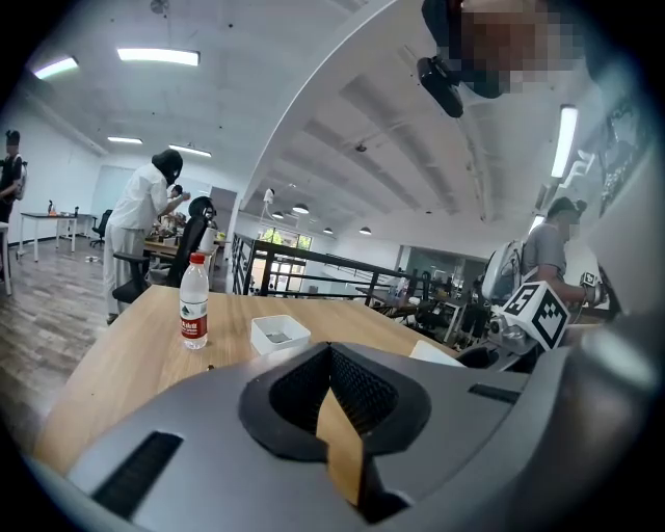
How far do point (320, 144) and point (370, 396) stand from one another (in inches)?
164.91

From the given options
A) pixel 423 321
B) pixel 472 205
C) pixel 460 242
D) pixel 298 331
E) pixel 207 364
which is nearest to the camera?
pixel 207 364

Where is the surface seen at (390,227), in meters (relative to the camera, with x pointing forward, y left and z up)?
(5.843, -2.352, 1.546)

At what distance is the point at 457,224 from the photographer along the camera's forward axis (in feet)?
14.17

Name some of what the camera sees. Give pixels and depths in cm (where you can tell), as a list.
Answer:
- worktop (113, 364)
- upright water bottle (193, 316)
- white holder (280, 334): 45.7 cm

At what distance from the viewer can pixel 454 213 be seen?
437.9 cm

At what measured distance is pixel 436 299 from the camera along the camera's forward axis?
2.57 metres

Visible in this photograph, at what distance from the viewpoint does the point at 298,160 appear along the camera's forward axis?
3763 millimetres

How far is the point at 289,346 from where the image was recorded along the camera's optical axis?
35.4 centimetres

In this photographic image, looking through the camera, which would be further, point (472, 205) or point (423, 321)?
point (472, 205)

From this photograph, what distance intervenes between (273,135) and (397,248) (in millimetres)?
5507

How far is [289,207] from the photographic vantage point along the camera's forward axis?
19.650 feet

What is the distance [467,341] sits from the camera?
2487 millimetres

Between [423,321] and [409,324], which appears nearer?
[423,321]

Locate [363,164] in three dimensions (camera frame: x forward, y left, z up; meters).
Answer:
(3.503, -0.827, 2.561)

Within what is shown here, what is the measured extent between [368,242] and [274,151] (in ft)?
16.52

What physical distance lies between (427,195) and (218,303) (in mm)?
5466

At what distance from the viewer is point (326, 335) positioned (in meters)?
0.54
